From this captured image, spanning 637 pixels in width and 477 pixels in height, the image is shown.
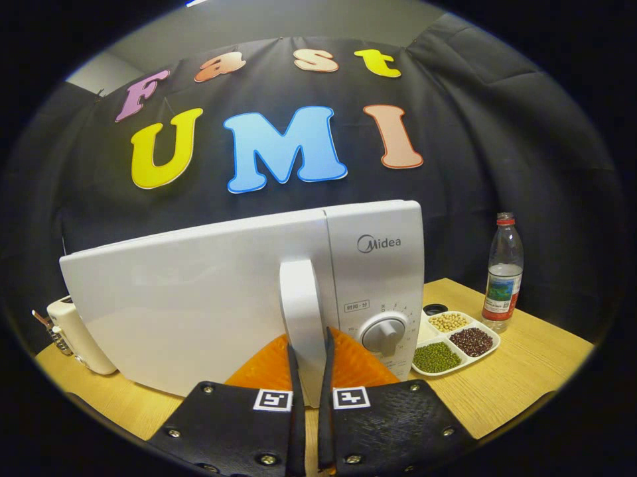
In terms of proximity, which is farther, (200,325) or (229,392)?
(200,325)

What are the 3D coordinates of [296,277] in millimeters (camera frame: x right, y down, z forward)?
(-11, 24, 111)

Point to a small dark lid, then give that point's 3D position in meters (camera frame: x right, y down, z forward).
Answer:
[434, 309], at (0.219, 0.149, 0.345)

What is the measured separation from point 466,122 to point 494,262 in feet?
2.27

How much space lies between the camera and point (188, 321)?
0.400 feet

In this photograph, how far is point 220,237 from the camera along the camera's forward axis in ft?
0.38

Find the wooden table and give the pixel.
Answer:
(531, 371)

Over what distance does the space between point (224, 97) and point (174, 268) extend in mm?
784

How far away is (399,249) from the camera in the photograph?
12.8 cm

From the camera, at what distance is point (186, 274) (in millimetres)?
117

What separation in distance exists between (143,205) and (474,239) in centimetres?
112.9

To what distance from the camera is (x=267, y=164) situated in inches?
22.79

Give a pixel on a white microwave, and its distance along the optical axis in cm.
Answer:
[200, 305], 12.1 cm

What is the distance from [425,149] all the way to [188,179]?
778 mm

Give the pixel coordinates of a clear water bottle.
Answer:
[503,275]

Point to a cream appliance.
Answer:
[78, 335]

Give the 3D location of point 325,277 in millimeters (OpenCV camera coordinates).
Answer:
(4, 26, 124)

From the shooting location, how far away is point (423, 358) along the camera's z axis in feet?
0.72

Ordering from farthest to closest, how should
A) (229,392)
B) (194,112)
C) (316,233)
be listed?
1. (194,112)
2. (316,233)
3. (229,392)

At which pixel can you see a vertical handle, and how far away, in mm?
[300,298], 106 mm

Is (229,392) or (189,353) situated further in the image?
(189,353)

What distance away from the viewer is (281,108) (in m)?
0.58

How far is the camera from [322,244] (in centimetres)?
12.2
